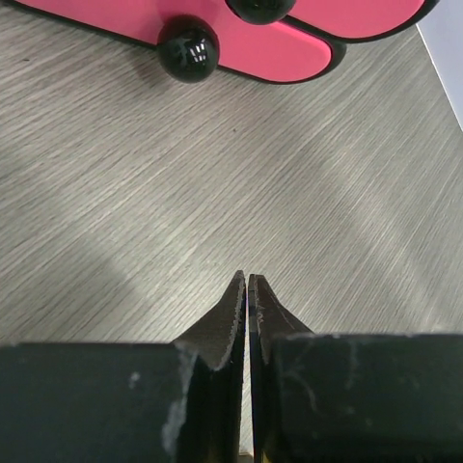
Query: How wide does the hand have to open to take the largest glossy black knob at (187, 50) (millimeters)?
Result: 28 millimeters
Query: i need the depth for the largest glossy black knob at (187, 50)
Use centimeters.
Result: 18 centimeters
